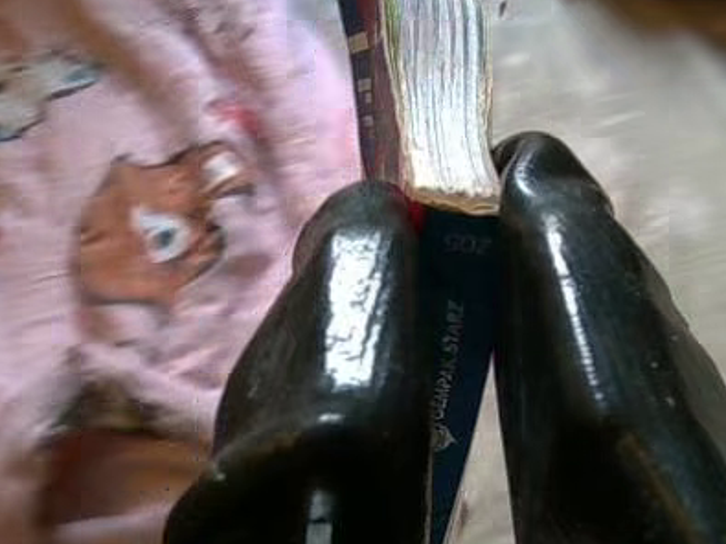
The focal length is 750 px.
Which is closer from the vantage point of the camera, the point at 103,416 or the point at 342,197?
the point at 342,197

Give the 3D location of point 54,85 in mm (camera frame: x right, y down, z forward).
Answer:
(-322, -195, 801)

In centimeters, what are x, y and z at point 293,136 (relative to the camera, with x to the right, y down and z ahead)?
(-5.8, -11.2, 62.1)

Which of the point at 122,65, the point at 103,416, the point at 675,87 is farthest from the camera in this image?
the point at 122,65

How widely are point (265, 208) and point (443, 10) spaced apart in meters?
0.477

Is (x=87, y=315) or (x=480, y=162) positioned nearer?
(x=480, y=162)

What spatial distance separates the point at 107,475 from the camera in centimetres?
41.7

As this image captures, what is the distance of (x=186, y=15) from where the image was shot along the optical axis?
82.0 centimetres

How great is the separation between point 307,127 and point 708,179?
0.325 metres

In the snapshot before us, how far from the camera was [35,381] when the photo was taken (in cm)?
41.0

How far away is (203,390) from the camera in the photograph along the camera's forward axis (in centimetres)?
44.4

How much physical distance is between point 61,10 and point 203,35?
0.726 feet

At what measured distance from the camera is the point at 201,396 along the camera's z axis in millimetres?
435

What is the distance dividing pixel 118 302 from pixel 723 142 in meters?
0.480

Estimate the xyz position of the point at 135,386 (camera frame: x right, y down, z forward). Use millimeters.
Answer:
(-126, 64, 418)

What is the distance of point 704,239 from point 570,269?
19.37 inches

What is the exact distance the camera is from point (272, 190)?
59.8cm

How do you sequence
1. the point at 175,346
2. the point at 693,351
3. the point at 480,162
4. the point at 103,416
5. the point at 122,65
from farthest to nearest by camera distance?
the point at 122,65 > the point at 175,346 > the point at 103,416 > the point at 480,162 > the point at 693,351

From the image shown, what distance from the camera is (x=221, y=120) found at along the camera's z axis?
66.0 centimetres

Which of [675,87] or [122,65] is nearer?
[675,87]

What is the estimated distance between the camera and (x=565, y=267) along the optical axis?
6.6 centimetres

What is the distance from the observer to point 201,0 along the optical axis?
819 millimetres

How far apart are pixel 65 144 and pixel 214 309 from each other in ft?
1.004
